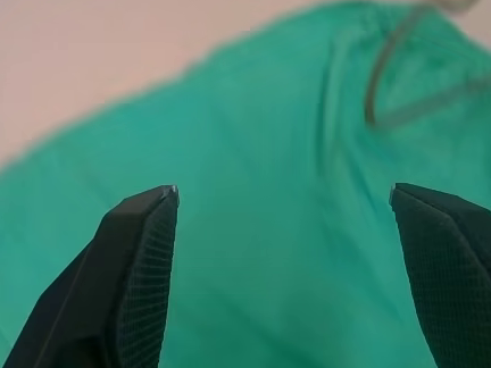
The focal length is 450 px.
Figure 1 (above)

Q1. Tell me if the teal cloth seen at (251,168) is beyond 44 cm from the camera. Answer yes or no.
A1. no

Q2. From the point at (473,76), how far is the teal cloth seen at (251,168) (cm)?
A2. 17.0 cm

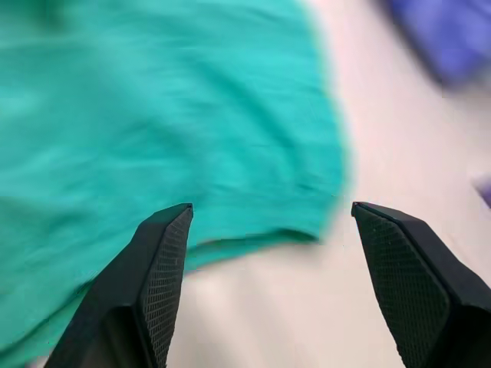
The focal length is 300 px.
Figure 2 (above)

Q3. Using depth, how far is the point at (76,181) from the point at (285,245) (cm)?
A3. 15.4 cm

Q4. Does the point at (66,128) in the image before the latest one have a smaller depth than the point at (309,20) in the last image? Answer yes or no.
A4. yes

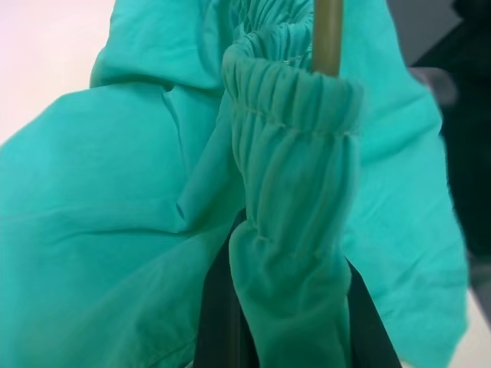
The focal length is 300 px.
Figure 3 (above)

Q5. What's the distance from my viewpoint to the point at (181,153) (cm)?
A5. 12.3 cm

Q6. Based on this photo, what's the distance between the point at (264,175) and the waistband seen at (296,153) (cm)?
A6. 0.8 cm

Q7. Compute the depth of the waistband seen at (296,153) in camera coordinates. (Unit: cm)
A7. 5.7 cm

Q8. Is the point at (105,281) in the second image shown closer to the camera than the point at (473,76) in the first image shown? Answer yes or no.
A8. yes

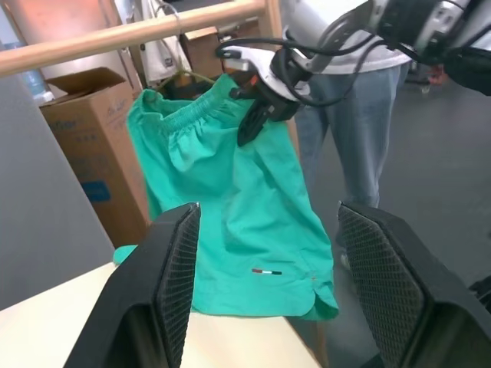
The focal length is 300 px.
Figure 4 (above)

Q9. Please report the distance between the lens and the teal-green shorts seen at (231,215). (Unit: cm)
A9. 42.0 cm

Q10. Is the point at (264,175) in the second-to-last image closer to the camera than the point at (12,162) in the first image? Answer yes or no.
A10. yes

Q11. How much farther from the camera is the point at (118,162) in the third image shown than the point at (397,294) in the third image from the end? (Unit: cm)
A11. 5.0 cm

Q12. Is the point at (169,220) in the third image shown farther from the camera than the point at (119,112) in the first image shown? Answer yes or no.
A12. no

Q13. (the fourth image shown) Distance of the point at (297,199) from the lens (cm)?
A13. 40.5 cm

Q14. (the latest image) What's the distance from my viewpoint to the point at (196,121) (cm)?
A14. 41.9 cm

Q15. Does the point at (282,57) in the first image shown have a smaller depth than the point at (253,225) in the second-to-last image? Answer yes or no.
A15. no

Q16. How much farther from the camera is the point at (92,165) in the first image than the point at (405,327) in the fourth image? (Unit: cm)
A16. 18.6 cm

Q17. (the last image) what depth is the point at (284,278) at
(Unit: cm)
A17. 38.8 cm

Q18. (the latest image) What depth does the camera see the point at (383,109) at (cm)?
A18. 85.1 cm

